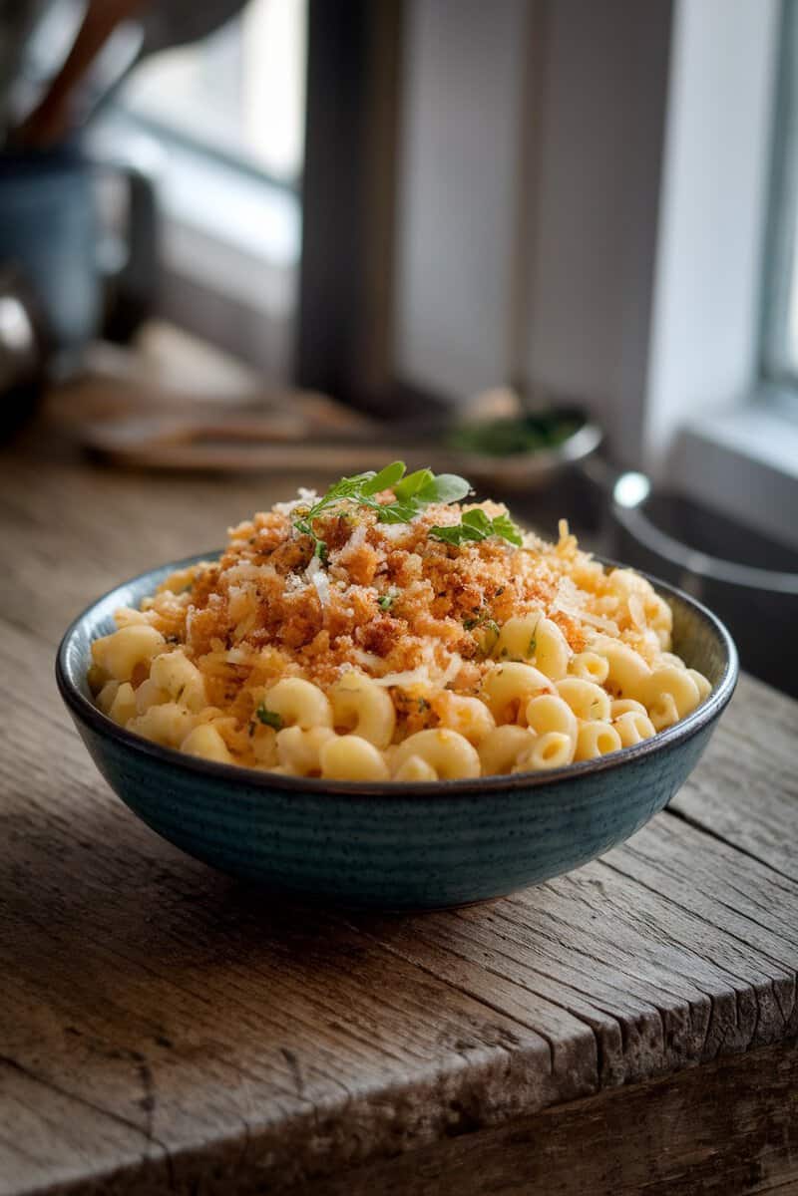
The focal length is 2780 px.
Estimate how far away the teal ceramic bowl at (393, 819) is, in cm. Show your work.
Edges: (55, 670), (732, 700)
Physical size ≈ 18.9 cm
Size in the image = sqrt((732 - 55)^2 + (700 - 670)^2) = 678 px
Depth = focal length * physical size / size in the image = 2780 * 18.9 / 678 = 77.5 cm
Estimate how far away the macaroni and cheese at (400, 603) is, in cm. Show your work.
Edges: (87, 680), (709, 680)
Physical size ≈ 18.1 cm
Size in the image = 709 - 87 = 622 px
Depth = focal length * physical size / size in the image = 2780 * 18.1 / 622 = 80.9 cm
